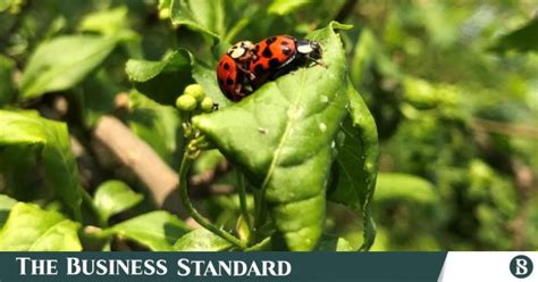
the mating ladybug pair estimated length	1.0 centimetres
dist the mating ladybug pair at [262, 63] to the green stem at [194, 212]	1.6 centimetres
measured depth of the red ladybug at [282, 57]	14.2 centimetres
